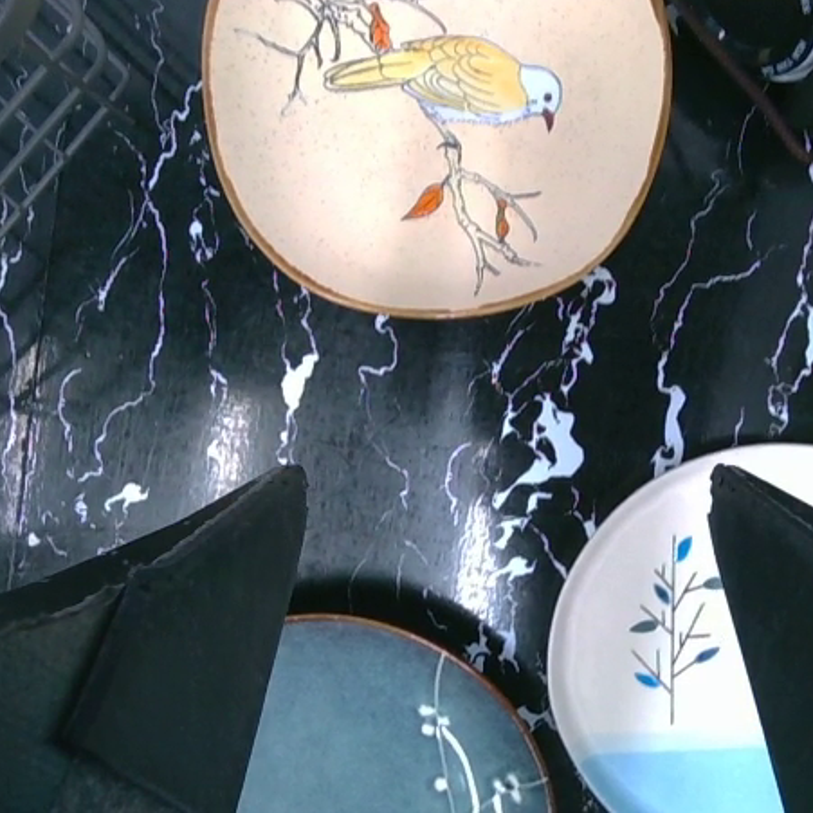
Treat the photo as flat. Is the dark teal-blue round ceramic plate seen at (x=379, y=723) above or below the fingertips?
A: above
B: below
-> B
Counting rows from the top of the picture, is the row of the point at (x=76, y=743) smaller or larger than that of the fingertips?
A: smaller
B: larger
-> B
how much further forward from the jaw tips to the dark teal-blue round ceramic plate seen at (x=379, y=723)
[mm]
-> 14 millimeters
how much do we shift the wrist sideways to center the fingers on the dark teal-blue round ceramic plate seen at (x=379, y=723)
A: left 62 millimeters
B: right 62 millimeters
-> A
